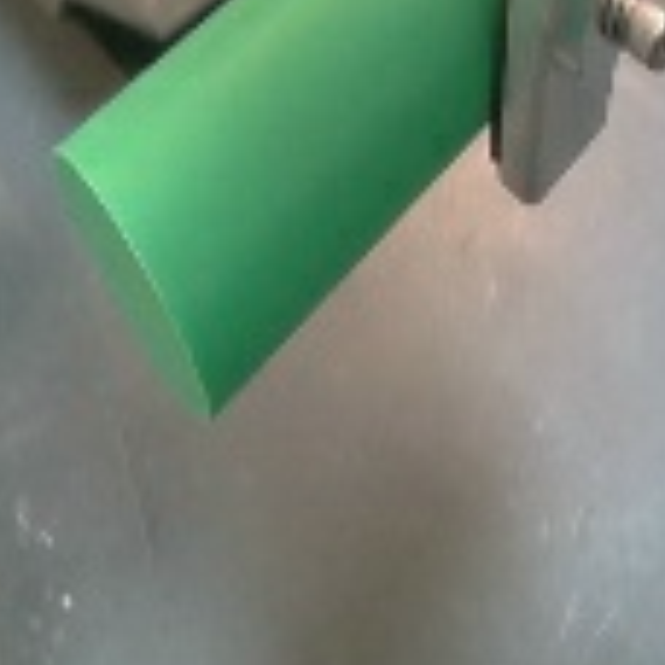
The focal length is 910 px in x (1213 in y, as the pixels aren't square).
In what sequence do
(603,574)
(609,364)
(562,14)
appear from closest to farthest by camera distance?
(562,14) < (603,574) < (609,364)

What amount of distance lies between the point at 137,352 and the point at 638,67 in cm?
16.5

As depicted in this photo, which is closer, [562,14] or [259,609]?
[562,14]

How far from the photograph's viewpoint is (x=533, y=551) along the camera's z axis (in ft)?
0.711

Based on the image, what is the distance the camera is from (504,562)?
21.6 centimetres

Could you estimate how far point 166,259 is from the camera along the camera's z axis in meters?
0.108

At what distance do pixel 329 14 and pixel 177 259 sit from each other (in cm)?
3.2

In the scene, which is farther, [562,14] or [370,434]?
[370,434]

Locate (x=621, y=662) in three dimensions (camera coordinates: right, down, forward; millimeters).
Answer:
(65, 56, 205)

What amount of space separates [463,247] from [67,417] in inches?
4.33

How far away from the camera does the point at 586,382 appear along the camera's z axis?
23.4cm

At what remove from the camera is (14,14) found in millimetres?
301

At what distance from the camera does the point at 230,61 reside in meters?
0.115

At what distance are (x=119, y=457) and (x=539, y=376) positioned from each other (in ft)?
0.352

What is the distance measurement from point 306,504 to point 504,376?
0.186 feet

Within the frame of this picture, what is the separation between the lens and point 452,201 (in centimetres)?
26.0

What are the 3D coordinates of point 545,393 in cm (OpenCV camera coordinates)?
(5.5, 1.2, 23.3)

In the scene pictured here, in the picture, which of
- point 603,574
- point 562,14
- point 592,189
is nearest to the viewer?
point 562,14

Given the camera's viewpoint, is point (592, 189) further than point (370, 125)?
Yes

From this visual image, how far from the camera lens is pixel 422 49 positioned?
121 mm

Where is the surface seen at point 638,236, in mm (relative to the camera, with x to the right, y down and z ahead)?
(87, -20, 251)

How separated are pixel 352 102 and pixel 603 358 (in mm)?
140

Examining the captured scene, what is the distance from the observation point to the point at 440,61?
12.3 centimetres
